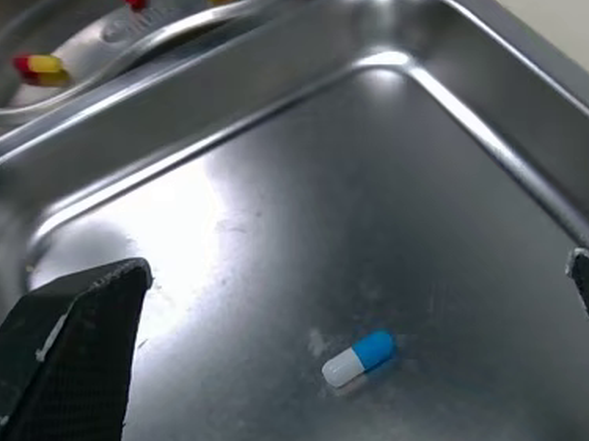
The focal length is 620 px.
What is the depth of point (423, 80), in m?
0.223
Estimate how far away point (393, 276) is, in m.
0.182
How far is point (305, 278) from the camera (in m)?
0.187
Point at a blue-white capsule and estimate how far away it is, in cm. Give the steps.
Position in the image: (373, 350)
Edge pixels: (324, 378), (391, 339)
Size in the image = sqrt((391 - 324)^2 + (378 - 339)^2) = 78 px
True size: about 2.1 cm
Distance = focal length * true size / size in the image = 620 * 2.1 / 78 = 16.7 cm
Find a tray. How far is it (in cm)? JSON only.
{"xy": [55, 2], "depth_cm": 29.6}
